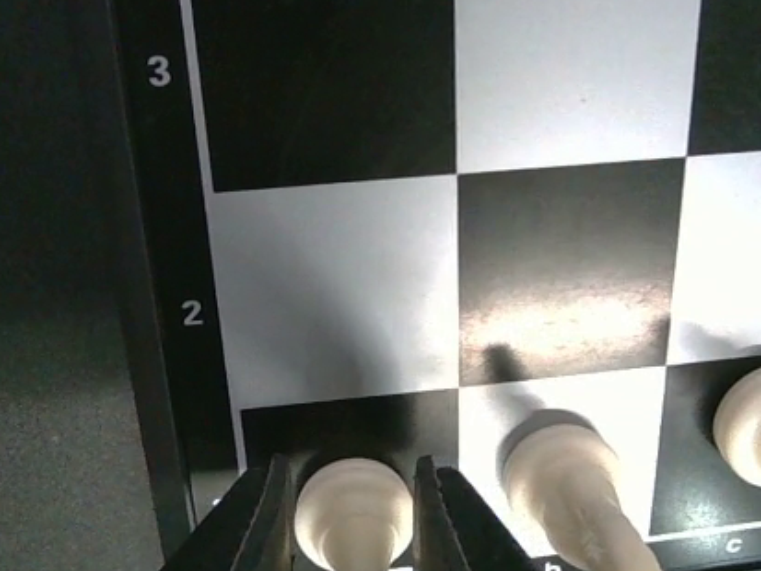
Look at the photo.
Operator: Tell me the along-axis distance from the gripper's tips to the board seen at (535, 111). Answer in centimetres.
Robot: 2.0 cm or so.
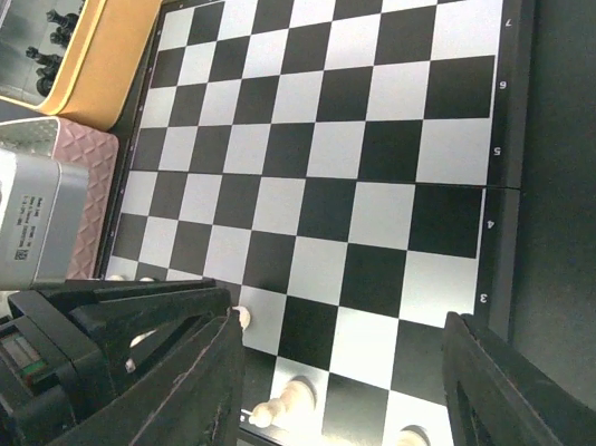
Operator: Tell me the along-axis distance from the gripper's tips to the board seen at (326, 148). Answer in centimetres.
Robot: 15.3 cm or so.
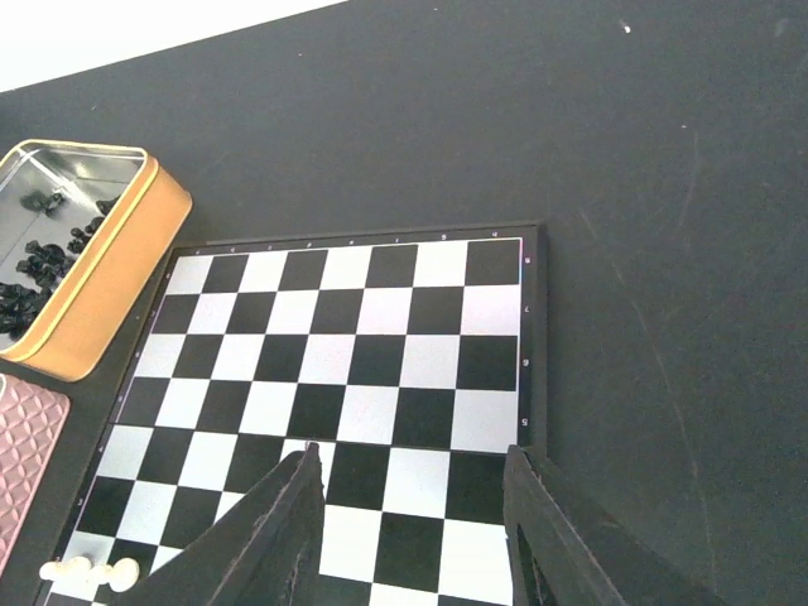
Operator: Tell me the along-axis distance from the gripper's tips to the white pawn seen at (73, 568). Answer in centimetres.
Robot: 10.2 cm or so.
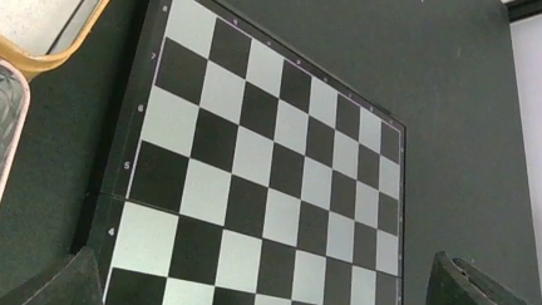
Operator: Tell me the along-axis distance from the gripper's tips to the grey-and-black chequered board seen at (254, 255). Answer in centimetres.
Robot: 15.7 cm or so.
